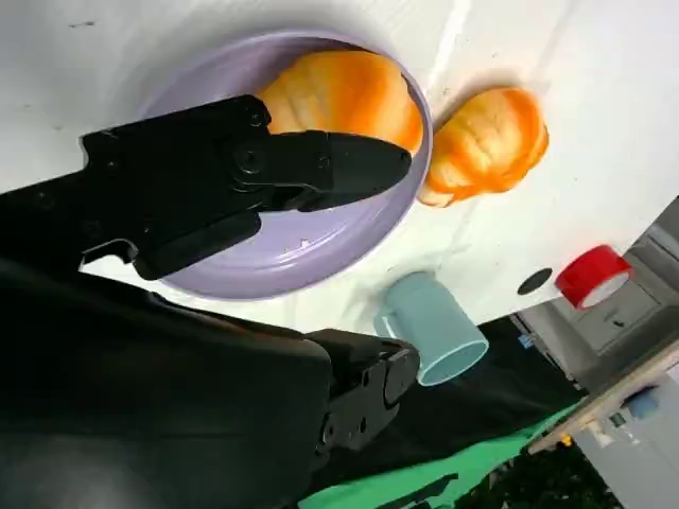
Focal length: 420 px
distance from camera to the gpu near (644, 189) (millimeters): No gpu in view.
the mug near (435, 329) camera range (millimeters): 391
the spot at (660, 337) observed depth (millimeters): 1612
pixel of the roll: (346, 94)
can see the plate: Yep.
